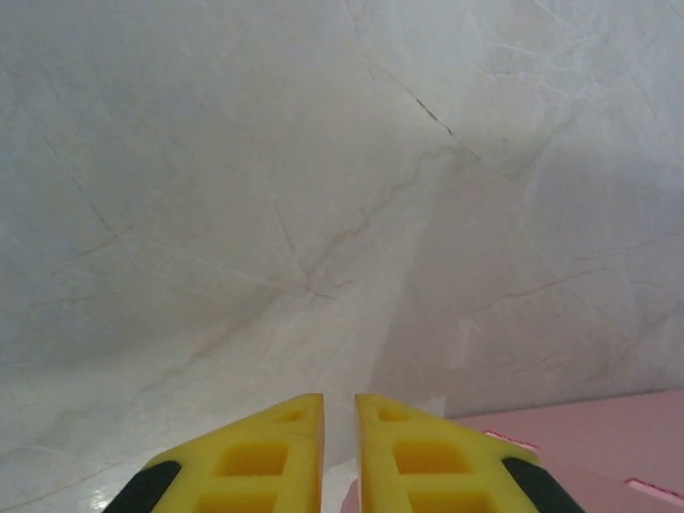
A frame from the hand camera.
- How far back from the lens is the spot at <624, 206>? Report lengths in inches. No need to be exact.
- 7 in
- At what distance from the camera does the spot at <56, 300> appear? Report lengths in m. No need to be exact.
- 0.10 m
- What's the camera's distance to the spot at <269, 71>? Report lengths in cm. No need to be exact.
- 11 cm
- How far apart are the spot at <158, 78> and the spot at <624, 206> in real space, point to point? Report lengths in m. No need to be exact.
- 0.19 m
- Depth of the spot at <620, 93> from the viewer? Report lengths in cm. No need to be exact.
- 17 cm
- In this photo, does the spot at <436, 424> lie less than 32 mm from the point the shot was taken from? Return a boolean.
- false
